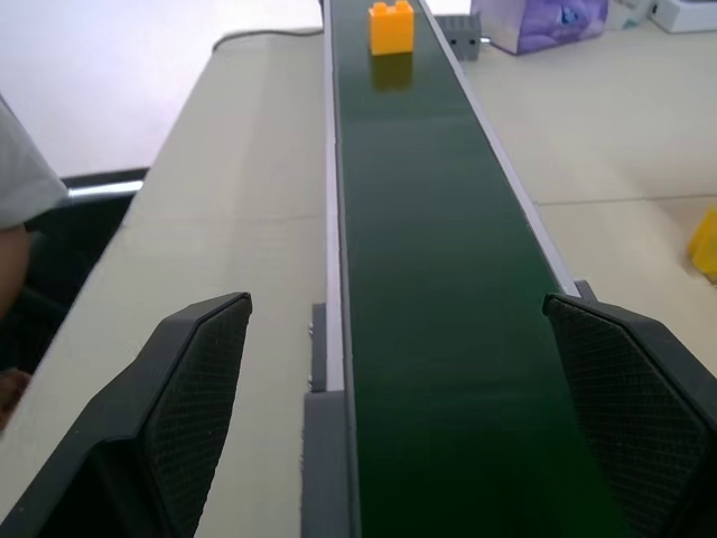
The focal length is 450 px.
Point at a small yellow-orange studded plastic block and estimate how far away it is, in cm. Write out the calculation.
Position in the image: (389, 21)
Edges: (368, 29), (413, 26)
Apparent span = √((413 - 368)² + (29 - 26)²) = 45 px
Actual span ≈ 3.3 cm
Distance = focal length · actual span / apparent span = 450 · 3.3 / 45 = 33.0 cm
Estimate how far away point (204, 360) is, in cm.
7.4
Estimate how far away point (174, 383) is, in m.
0.06
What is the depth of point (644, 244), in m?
0.28
